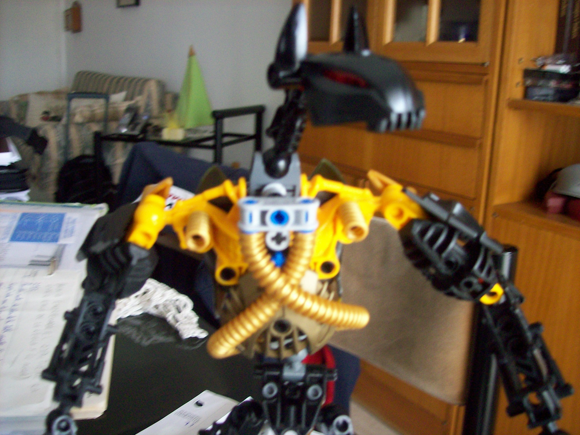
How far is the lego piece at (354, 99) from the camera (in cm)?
20.3
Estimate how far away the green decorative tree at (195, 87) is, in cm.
255.7
